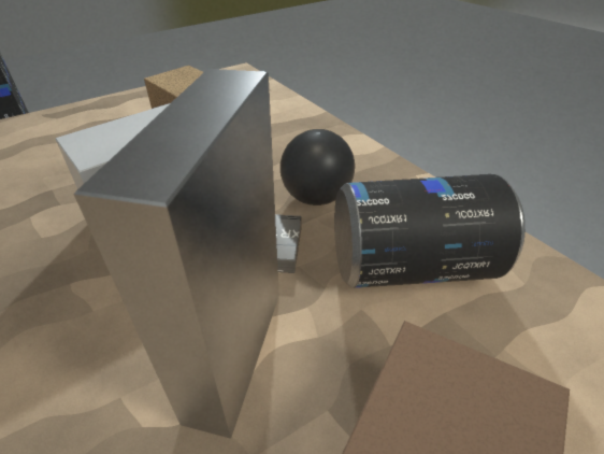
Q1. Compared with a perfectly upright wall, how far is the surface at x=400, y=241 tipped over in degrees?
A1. About 33 degrees

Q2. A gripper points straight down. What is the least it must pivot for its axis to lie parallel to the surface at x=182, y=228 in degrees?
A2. About 0 degrees

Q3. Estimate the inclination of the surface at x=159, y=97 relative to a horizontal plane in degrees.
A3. About 90 degrees

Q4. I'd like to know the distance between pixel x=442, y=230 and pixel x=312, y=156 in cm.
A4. About 12.4 centimeters

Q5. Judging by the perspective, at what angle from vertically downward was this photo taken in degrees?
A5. About 50 degrees

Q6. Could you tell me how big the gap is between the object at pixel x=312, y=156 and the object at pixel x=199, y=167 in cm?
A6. About 9.2 centimeters

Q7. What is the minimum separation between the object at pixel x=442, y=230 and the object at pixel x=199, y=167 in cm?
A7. About 4.7 centimeters

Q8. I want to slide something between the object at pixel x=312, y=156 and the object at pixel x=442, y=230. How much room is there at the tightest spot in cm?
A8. About 2.8 centimeters

